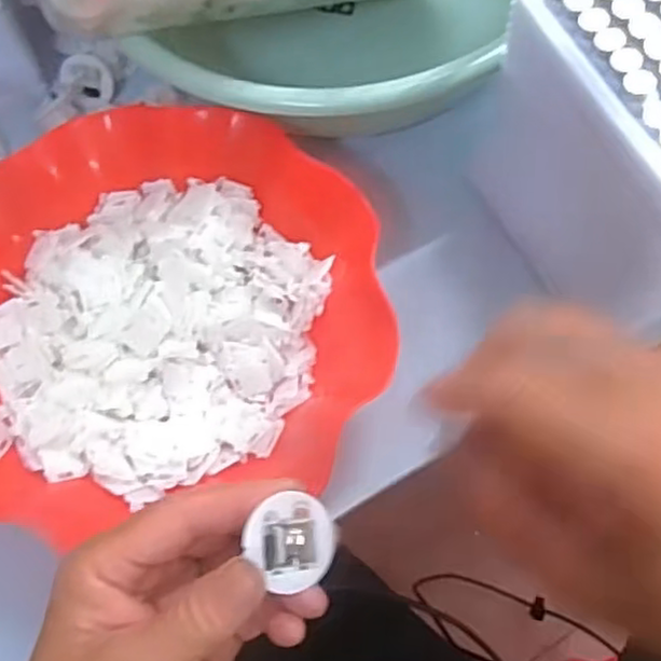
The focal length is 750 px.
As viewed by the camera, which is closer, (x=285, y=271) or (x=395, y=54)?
(x=285, y=271)

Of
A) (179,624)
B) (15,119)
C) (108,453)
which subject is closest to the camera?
(179,624)

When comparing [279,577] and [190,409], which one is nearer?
[279,577]

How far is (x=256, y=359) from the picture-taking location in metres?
0.391

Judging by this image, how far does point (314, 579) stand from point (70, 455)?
0.516 ft

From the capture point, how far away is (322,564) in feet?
0.852

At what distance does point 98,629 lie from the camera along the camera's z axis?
0.804 ft

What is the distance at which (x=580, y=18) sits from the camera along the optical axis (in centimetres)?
30.6

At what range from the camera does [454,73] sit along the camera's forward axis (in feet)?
1.176

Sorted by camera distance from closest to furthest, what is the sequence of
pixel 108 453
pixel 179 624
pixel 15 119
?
pixel 179 624, pixel 108 453, pixel 15 119

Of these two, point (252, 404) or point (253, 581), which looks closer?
point (253, 581)

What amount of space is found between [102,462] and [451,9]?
0.360 m

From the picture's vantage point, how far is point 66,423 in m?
0.360

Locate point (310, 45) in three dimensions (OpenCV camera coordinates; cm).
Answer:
(-1.4, -19.0, 49.7)

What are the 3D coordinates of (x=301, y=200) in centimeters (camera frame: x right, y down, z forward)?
(-1.5, -6.9, 39.5)

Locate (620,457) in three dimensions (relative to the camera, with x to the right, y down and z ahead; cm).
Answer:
(6.9, 3.0, 18.0)

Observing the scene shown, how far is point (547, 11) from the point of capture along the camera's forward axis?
0.310m

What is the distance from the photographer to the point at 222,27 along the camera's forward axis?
0.480 meters

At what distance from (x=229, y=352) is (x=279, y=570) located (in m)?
0.161

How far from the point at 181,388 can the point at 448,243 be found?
17.3 centimetres

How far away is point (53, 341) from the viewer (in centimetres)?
38.0

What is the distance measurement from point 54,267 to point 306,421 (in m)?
0.155

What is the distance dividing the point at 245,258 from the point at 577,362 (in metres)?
0.231
